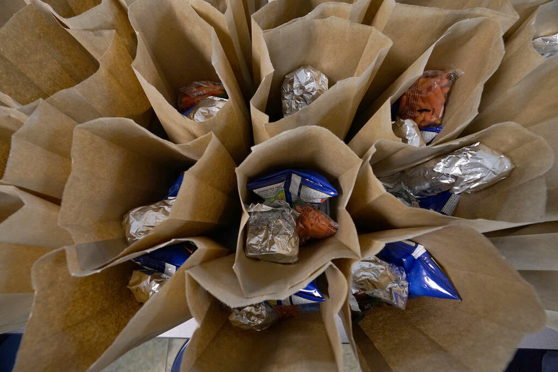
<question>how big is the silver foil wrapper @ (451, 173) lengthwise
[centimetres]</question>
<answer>17.7 cm</answer>
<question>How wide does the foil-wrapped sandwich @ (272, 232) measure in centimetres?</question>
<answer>8.2 cm</answer>
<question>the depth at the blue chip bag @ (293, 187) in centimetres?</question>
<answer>50.0 cm</answer>
